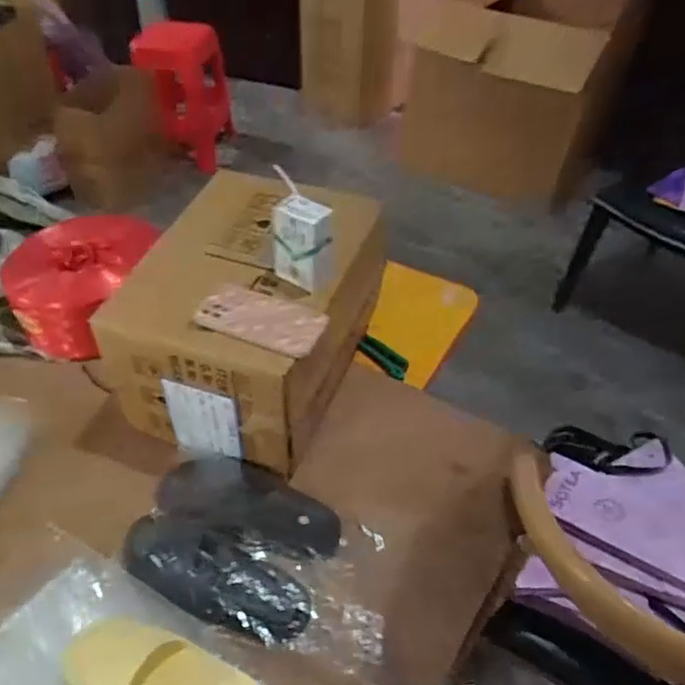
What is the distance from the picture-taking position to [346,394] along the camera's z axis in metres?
1.052

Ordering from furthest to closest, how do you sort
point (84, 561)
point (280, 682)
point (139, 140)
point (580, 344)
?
point (139, 140) > point (580, 344) > point (84, 561) > point (280, 682)

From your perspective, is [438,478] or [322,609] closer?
[322,609]

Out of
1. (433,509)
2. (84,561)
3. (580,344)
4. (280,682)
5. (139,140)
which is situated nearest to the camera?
(280,682)

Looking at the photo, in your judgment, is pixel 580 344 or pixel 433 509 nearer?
pixel 433 509

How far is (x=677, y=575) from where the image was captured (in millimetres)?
954

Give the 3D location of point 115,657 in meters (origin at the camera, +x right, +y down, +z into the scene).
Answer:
(-0.253, 0.353, 0.650)

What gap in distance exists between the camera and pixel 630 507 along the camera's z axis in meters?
1.008

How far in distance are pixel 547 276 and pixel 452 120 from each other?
532 millimetres

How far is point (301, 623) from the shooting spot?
2.368 feet

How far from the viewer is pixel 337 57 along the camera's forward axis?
243.2 centimetres

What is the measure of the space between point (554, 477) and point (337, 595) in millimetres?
443

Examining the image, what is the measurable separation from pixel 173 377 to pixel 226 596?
0.930 ft

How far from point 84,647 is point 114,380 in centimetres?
35.5

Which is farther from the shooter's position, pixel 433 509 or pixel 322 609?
pixel 433 509

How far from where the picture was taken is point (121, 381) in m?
0.848

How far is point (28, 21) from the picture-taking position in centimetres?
205.0

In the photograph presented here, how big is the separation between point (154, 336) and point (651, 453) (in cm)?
82.0

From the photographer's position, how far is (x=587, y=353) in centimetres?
177.6

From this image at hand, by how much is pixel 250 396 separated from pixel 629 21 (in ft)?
5.432

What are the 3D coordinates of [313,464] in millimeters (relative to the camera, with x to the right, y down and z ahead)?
(-50, 207, 1057)

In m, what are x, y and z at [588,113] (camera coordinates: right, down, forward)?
(0.681, -0.631, 2.030)

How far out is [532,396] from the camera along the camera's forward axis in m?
1.828
